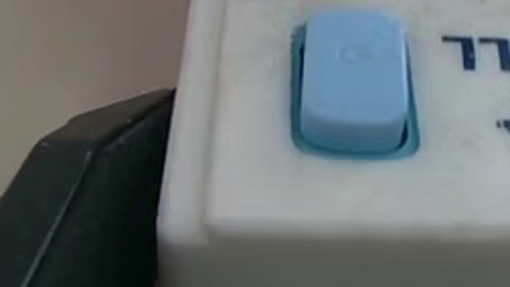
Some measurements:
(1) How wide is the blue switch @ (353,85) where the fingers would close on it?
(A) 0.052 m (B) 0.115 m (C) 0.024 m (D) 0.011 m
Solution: (D)
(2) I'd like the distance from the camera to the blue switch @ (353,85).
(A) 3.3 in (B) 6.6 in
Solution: (A)
